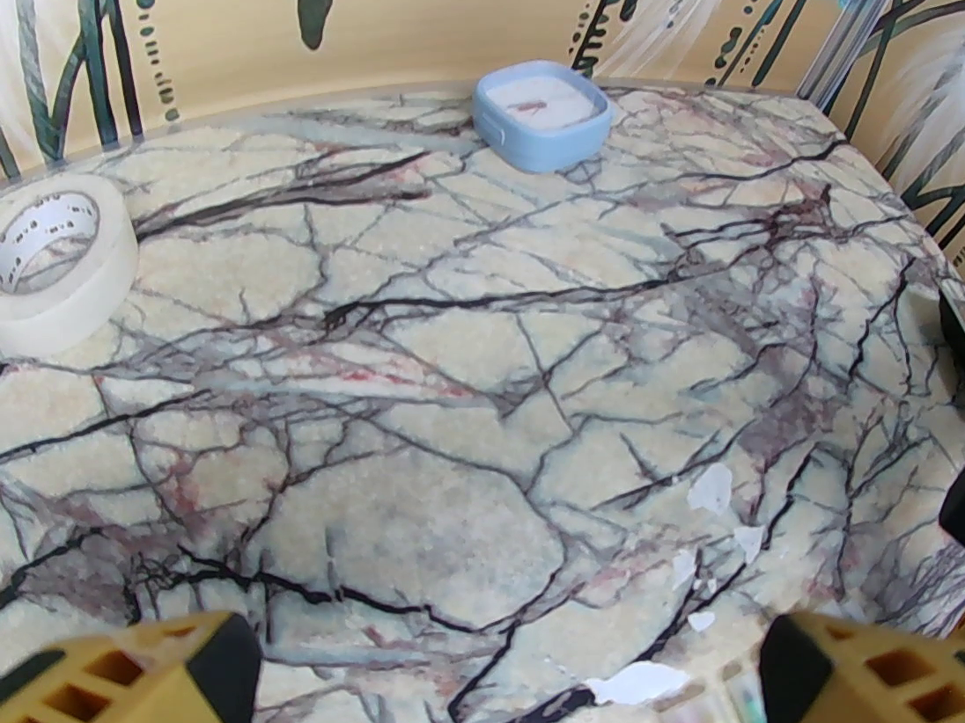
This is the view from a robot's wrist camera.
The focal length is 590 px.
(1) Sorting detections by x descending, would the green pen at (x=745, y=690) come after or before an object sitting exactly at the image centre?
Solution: before
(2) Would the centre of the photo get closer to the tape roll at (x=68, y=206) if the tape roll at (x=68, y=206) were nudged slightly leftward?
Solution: no
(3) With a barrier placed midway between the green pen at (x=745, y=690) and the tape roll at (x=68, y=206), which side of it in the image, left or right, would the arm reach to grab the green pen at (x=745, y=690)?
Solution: right
